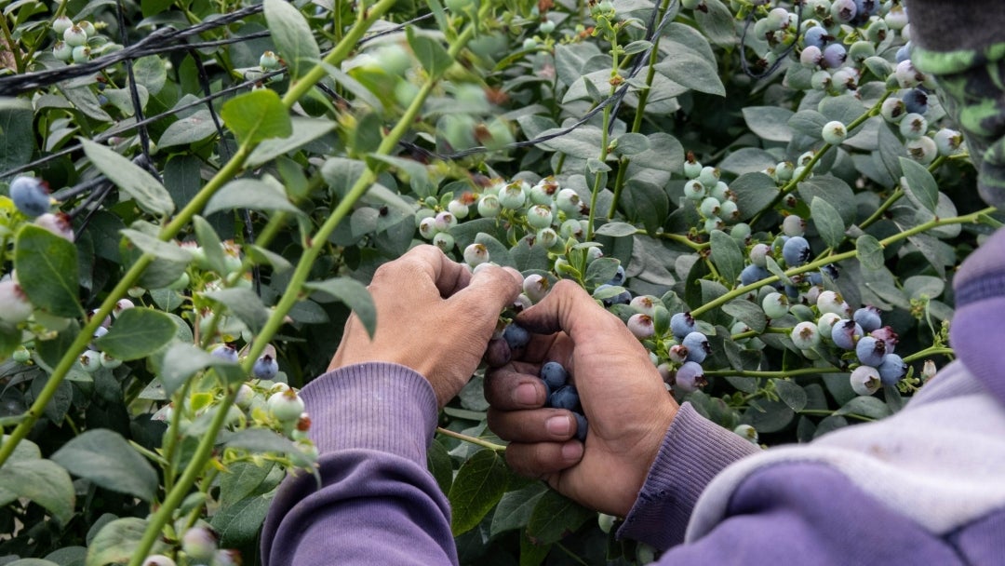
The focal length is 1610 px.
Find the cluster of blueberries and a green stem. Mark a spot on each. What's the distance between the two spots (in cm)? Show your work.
Cluster of blueberries: at (552, 380), depth ≈ 89.6 cm
Green stem: at (839, 258), depth ≈ 90.5 cm
Difference across the image ≈ 17.6 cm
Depth difference = 90.5 - 89.6 = 0.9 cm
Total distance = sqrt(difference across the image^2 + depth difference^2) = sqrt(17.6^2 + 0.9^2) = 17.6 cm
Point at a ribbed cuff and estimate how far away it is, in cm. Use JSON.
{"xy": [680, 478], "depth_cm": 84.8}
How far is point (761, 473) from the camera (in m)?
0.619
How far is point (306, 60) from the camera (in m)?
0.662
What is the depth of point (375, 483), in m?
0.754
